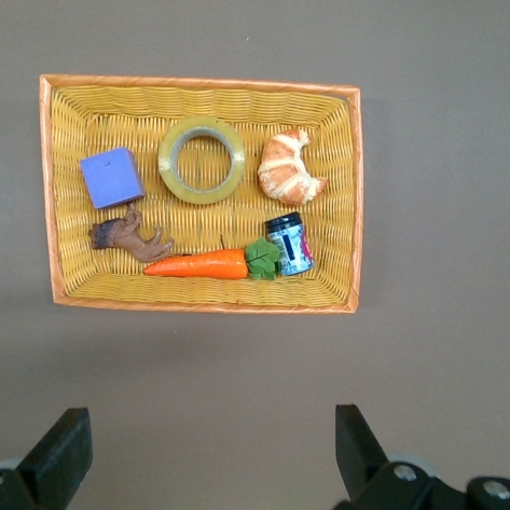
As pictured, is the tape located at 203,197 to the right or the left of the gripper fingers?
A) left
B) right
A

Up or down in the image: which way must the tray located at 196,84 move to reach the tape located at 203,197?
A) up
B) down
B

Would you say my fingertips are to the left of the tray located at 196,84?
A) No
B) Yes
A

